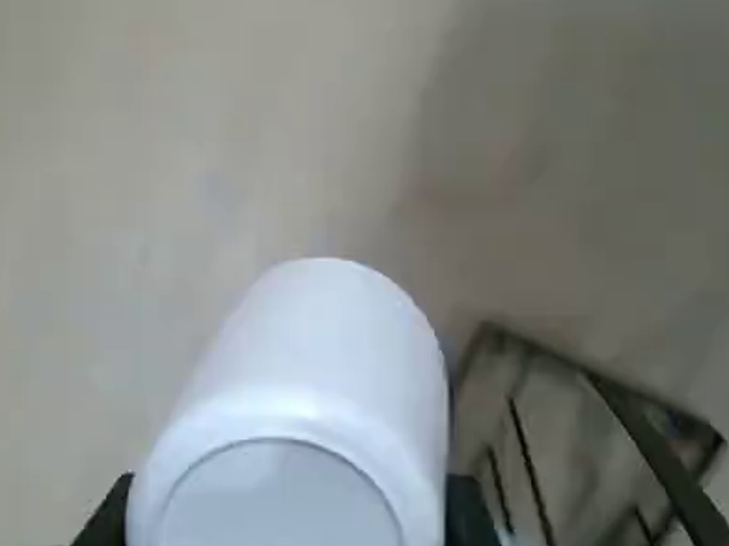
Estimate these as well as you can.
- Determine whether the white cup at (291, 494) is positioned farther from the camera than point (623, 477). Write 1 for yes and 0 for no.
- 0
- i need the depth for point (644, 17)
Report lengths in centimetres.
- Approximately 34.1 cm.
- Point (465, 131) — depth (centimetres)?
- 35.1 cm or so.
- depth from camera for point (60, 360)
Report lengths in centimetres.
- 37.3 cm or so.
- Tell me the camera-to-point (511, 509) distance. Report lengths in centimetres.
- About 37.2 cm.
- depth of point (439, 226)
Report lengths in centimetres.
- Roughly 35.7 cm from the viewpoint.
